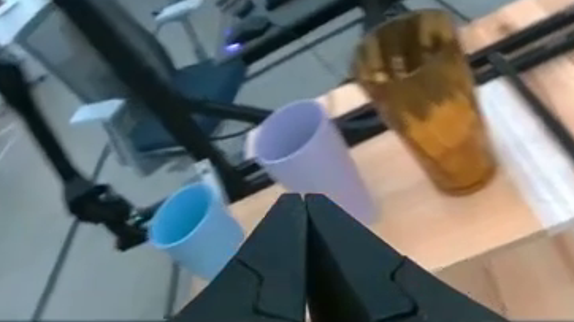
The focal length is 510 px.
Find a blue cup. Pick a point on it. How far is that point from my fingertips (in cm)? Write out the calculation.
Where the fingertips would meet: at (310, 212), depth ≈ 10.9 cm
Blue cup: at (195, 232), depth ≈ 47.9 cm
Ahead = object depth - fingertip depth = 47.9 - 10.9 = 37.0 cm
Right of the fingertips ≈ -7.1 cm
Down from the fingertips ≈ 8.1 cm
Straight-line distance = √(ahead² + right² + down²) = √(37.0² + (-7.1)² + 8.1²) = 38.5 cm
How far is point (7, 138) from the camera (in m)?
4.870
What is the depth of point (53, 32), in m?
1.830
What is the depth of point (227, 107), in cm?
78.5
